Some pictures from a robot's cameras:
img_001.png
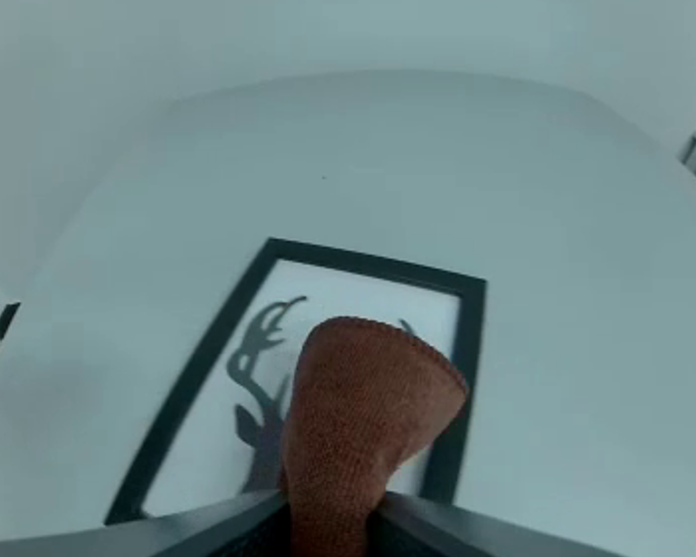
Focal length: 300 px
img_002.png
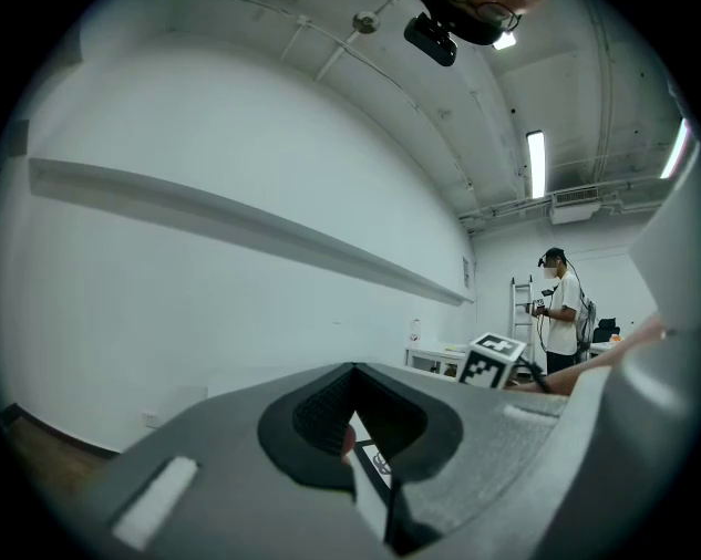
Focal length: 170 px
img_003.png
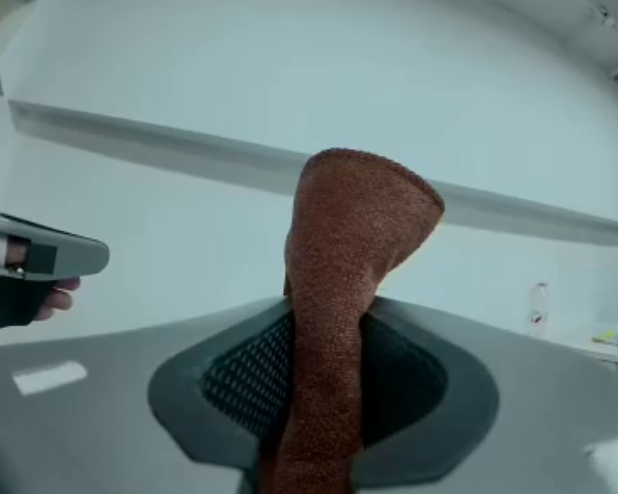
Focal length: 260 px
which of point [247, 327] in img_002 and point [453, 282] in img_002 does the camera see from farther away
point [453, 282] in img_002

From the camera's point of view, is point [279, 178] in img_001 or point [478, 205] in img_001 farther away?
point [279, 178] in img_001

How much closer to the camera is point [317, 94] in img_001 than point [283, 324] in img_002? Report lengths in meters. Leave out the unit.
0.29

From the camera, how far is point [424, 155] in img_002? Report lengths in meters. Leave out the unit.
1.72

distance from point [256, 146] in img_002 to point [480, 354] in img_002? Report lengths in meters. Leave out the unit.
1.18

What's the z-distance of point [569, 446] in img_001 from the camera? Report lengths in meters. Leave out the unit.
0.15

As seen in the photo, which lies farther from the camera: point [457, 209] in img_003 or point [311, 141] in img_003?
point [457, 209] in img_003

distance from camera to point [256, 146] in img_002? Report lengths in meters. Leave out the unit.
0.69

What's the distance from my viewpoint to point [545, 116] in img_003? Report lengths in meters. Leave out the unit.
1.03

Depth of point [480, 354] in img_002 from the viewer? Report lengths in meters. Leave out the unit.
0.17

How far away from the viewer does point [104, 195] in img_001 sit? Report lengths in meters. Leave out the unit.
0.40

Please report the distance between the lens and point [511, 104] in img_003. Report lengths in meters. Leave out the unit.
1.02

